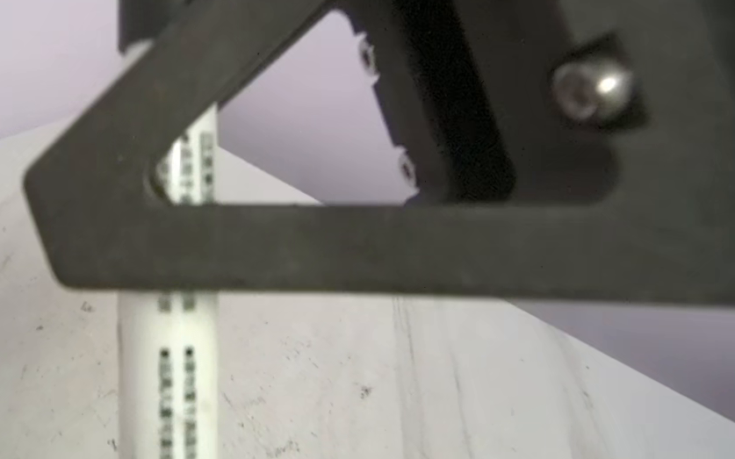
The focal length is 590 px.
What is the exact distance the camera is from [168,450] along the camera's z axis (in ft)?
0.246

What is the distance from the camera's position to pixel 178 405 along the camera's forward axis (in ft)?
0.245

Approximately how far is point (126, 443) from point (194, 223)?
32 millimetres

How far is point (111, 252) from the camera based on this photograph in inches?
2.57

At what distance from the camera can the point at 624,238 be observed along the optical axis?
68mm

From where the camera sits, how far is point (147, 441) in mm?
74

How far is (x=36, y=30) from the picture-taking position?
0.495 meters

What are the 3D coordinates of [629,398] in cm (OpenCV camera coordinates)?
(18.2, 11.6, 53.1)

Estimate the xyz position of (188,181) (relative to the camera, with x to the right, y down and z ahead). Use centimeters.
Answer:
(-2.2, -0.5, 6.9)

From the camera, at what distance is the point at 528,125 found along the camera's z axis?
3.04 inches

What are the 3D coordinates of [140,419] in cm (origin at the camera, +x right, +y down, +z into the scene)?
(-3.0, 2.3, 7.4)

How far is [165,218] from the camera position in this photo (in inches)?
2.58

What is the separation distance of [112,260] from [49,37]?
0.559m

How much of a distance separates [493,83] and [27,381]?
0.346m

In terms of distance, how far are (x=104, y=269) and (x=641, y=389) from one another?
0.544m

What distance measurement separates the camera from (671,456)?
0.496 metres

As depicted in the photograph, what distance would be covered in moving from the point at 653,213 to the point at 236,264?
41mm
